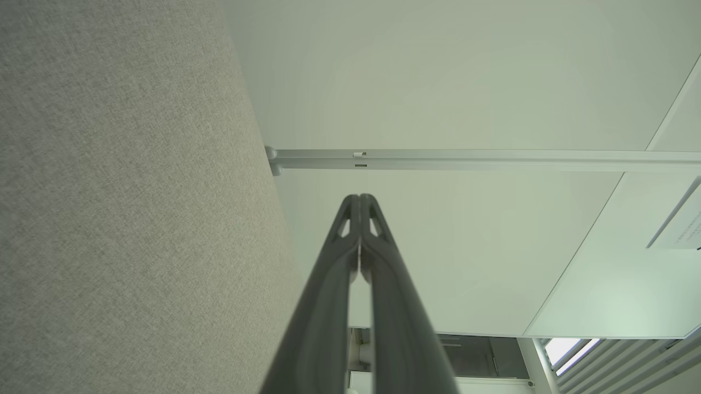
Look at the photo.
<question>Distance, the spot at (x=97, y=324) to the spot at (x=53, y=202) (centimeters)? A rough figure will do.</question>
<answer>8 cm.</answer>
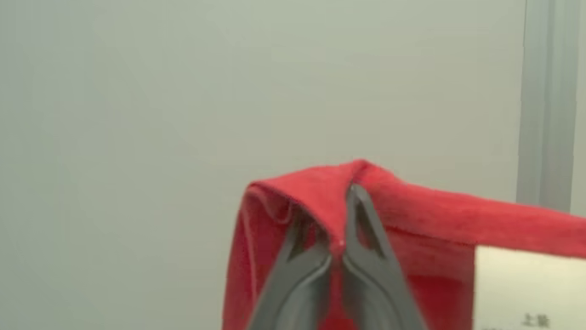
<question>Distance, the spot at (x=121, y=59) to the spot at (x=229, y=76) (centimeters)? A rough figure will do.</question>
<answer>10 cm.</answer>
